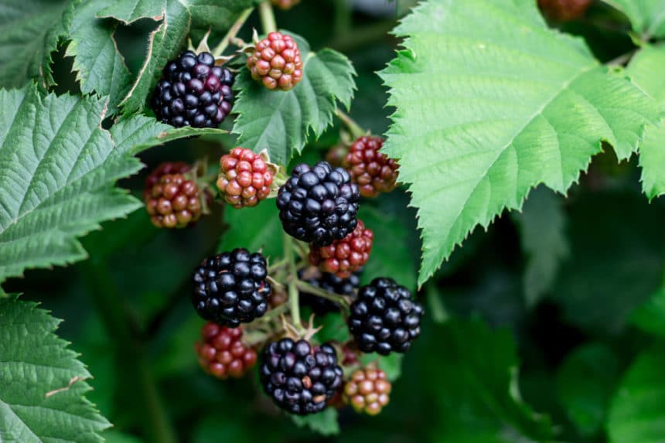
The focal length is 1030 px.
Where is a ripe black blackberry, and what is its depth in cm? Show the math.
Location: (318, 203)
Edge pixels: (307, 165), (329, 243)
Span in the image = sqrt((329 - 307)^2 + (243 - 165)^2) = 81 px
True span ≈ 2.0 cm
Depth = focal length * true span / span in the image = 1030 * 2.0 / 81 = 25.4 cm
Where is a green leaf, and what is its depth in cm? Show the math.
Location: (293, 105)
Edge pixels: (239, 144), (350, 63)
Span in the image = sqrt((350 - 239)^2 + (144 - 63)^2) = 137 px
True span ≈ 3.6 cm
Depth = focal length * true span / span in the image = 1030 * 3.6 / 137 = 27.1 cm
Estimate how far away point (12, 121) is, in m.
0.260
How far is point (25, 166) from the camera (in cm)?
25.5
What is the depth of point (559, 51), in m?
0.296
